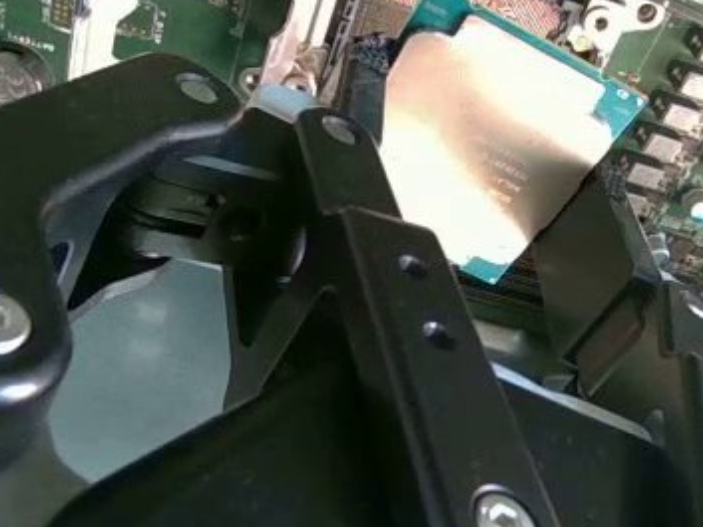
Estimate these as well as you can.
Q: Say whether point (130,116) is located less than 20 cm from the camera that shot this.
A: yes
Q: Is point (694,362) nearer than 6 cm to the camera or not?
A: no
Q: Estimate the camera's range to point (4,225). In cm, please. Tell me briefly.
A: From where the picture was taken, point (4,225) is about 7 cm away.
